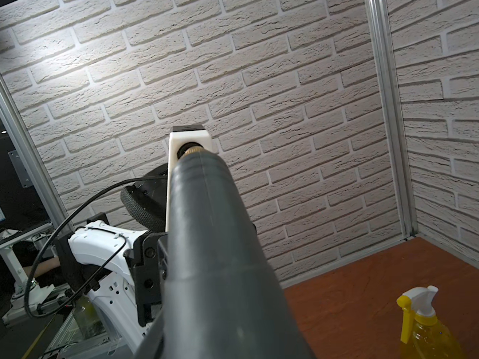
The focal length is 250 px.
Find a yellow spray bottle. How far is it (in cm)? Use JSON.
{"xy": [430, 344], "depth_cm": 41.6}
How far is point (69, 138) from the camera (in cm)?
70.1
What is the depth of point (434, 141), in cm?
66.5
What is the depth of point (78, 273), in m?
0.457
